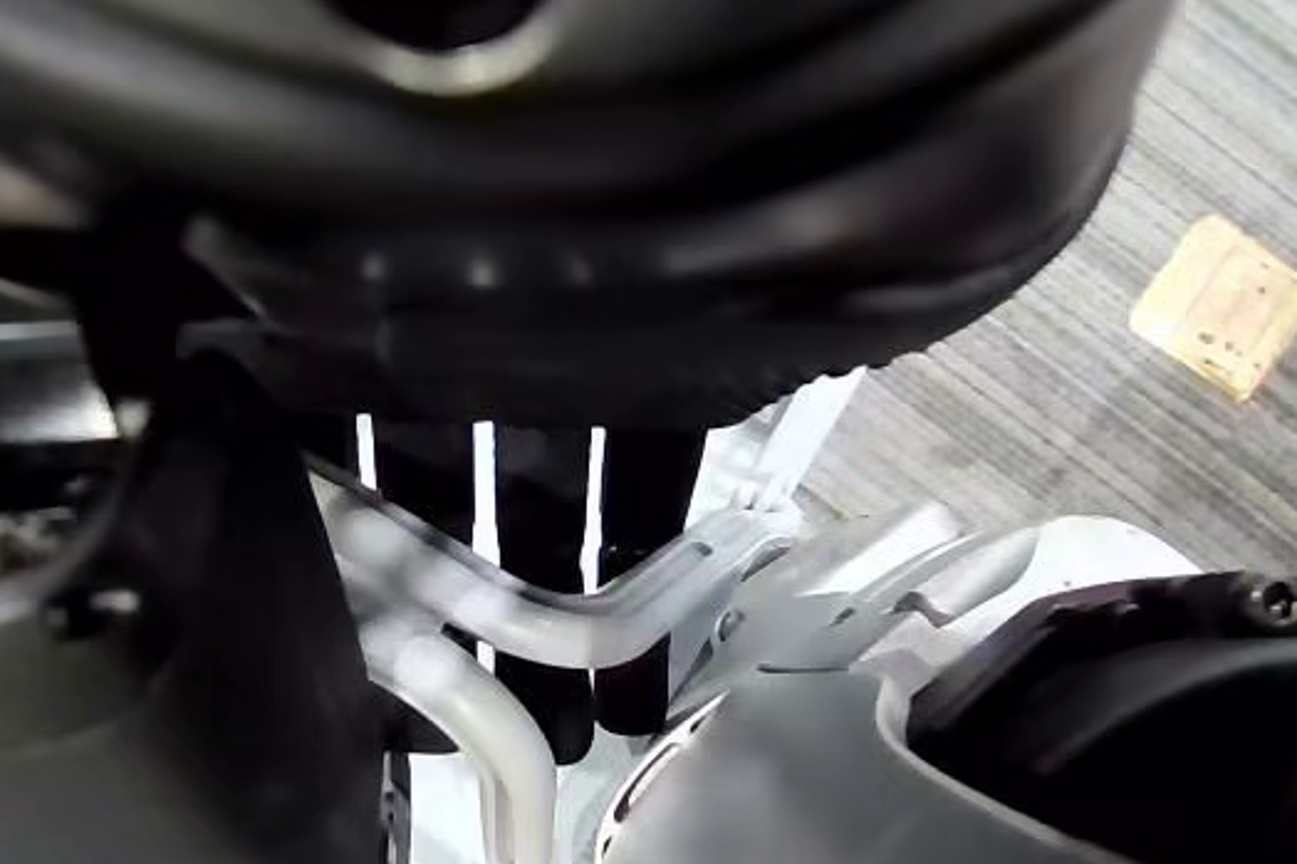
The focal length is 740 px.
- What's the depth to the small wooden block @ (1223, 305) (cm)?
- roughly 58.3 centimetres
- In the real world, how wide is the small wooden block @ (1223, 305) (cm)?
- roughly 11.4 centimetres
